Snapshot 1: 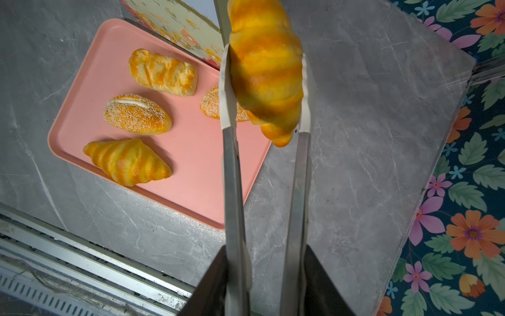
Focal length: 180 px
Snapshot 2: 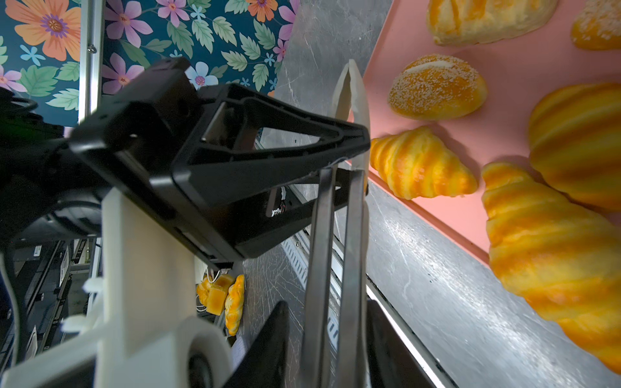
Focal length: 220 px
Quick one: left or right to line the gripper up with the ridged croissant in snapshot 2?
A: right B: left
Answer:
A
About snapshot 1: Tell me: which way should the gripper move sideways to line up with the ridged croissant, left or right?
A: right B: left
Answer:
B
